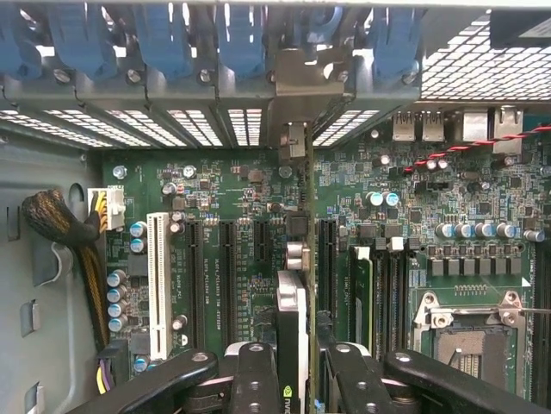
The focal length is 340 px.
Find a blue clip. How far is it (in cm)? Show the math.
Pixel: (242, 42)
Edge pixels: (218, 41), (263, 41)
Size in pixels = 263 - 218 = 45 px
True size: about 1.2 cm
Distance from the camera = focal length * true size / size in pixels = 340 * 1.2 / 45 = 9.1 cm
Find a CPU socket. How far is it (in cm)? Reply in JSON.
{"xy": [470, 336], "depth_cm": 21.9}
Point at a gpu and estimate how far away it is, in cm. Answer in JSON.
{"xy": [293, 315], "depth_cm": 13.0}
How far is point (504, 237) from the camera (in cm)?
21.9
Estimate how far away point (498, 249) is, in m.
0.22
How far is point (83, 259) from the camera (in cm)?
18.5
